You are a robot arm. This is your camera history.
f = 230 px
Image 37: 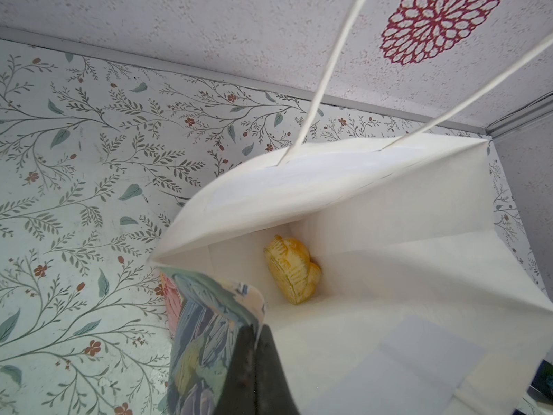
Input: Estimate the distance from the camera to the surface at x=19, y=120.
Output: 279mm
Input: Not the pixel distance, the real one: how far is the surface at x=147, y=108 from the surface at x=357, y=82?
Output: 436mm
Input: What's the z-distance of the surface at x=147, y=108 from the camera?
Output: 351mm
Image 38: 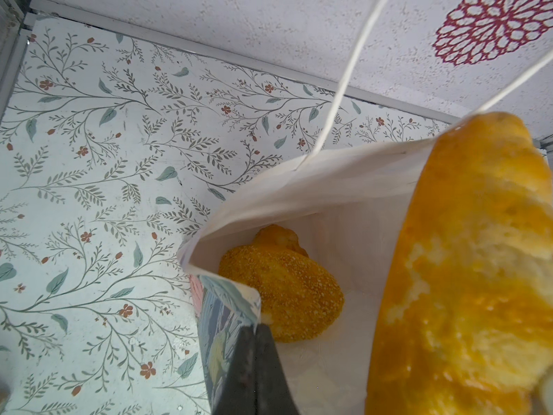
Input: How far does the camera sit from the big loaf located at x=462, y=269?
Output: 98mm
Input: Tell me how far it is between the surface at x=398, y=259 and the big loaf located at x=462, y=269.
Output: 22mm
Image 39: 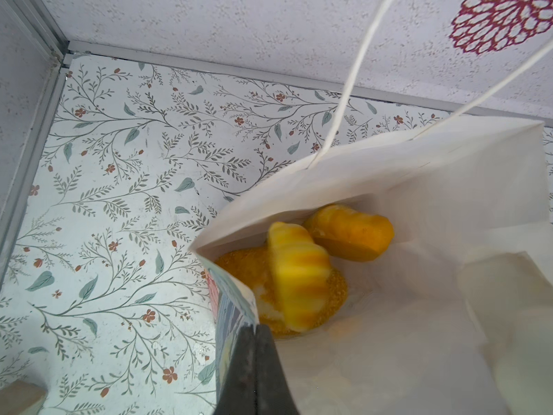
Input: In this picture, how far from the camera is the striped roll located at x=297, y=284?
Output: 200mm
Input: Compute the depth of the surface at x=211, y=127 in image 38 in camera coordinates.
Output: 372mm
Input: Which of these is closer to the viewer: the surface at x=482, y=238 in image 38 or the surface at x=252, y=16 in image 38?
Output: the surface at x=482, y=238 in image 38
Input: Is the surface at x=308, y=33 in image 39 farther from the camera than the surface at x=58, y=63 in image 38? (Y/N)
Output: Y
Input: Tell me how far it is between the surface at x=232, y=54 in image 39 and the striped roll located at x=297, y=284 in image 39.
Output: 420mm
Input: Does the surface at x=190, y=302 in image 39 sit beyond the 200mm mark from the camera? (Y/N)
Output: Y
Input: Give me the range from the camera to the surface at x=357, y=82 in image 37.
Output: 530mm
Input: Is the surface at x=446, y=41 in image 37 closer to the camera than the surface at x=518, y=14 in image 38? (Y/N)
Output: N
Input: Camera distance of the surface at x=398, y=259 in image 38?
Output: 114mm
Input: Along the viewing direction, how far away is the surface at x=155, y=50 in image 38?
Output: 364mm
